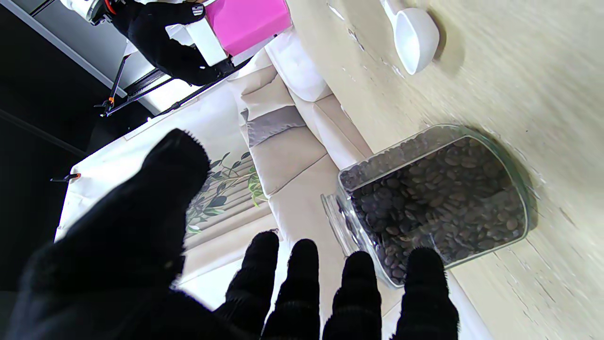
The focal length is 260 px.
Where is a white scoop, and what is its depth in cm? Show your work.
Pixel: (415, 40)
Endpoints: (393, 39), (436, 26)
Span in pixels = √((436 − 393)² + (39 − 26)²) = 45 px
Real span ≈ 3.6 cm
Depth = focal length × real span ÷ span in pixels = 260 × 3.6 ÷ 45 = 20.8 cm
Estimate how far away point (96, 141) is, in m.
2.670
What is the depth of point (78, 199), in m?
1.063
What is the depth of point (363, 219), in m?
0.197
